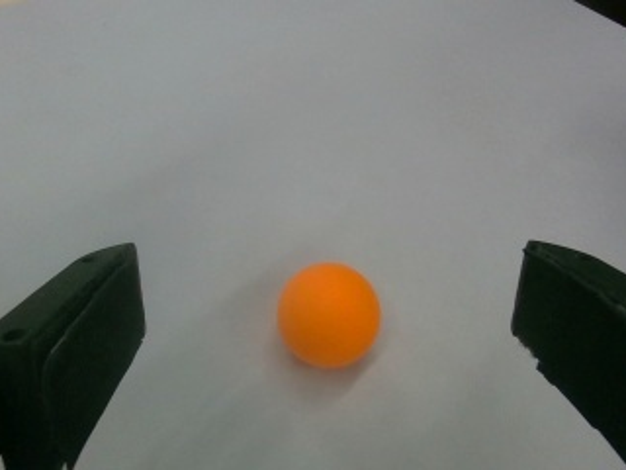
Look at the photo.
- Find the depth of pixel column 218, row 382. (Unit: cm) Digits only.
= 16.4
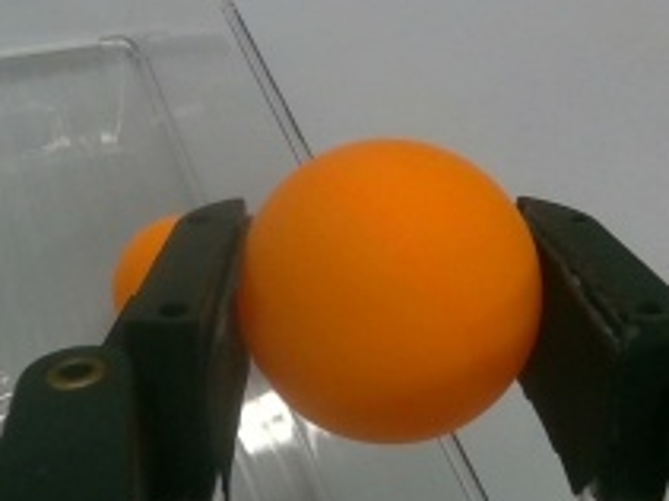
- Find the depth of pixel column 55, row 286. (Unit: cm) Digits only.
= 20.7
